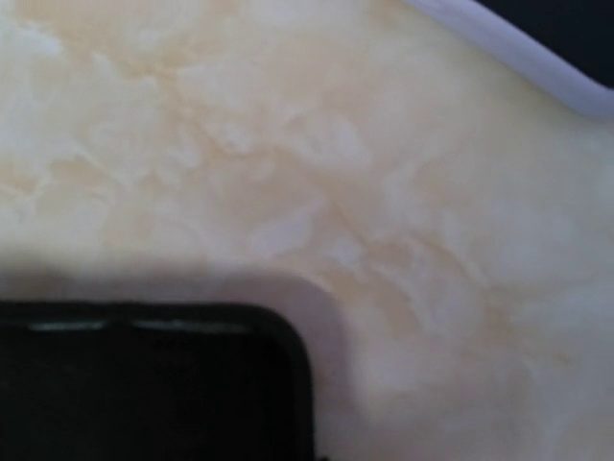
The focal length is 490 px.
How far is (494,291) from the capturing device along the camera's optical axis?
0.10m

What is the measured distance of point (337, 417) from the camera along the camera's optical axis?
0.10 metres

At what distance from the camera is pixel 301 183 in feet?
0.34

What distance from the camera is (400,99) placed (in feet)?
0.34

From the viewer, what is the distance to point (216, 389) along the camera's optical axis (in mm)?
93

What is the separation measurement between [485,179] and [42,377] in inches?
4.09

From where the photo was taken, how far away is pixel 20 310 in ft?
0.32

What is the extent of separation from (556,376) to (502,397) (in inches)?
0.52

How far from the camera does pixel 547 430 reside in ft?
0.32

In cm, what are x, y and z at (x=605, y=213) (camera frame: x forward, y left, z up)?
(9.8, -6.8, 0.4)

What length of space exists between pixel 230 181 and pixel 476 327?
0.06 m

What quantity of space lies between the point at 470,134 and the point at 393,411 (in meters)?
0.06

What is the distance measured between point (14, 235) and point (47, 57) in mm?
44

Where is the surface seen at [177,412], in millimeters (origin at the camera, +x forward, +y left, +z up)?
(94, 25, -37)

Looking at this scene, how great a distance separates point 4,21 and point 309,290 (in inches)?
4.10

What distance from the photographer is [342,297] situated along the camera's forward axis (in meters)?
0.10

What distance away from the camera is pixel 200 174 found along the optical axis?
104 mm

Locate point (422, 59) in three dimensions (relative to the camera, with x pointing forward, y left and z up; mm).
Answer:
(103, -27, 38)
